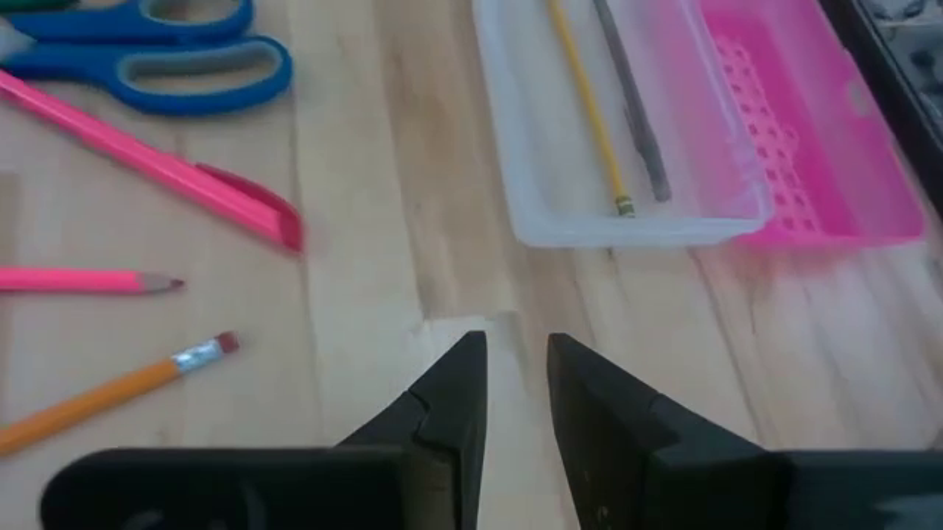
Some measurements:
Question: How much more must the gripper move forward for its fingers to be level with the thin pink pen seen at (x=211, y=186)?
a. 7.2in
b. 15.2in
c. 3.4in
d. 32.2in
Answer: c

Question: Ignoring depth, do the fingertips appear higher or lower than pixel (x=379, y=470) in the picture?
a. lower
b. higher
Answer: b

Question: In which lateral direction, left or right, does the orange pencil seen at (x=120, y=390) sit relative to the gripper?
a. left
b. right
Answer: a

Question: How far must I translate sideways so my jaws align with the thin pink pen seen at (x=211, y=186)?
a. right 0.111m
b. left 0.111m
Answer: b

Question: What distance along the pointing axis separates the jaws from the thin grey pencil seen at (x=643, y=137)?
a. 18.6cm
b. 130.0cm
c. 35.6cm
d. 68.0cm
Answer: a

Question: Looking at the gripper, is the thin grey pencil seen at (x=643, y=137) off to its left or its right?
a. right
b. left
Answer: a

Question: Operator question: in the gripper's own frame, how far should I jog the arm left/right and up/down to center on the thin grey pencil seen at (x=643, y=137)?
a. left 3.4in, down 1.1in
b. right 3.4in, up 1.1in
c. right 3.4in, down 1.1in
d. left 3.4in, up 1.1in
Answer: b

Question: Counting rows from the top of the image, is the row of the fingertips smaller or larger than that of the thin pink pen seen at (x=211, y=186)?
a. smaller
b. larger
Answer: b

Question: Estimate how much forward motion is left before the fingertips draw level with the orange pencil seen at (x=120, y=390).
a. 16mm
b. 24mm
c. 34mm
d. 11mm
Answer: c

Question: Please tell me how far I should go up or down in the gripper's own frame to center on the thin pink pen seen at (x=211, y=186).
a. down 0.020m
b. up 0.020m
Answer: b

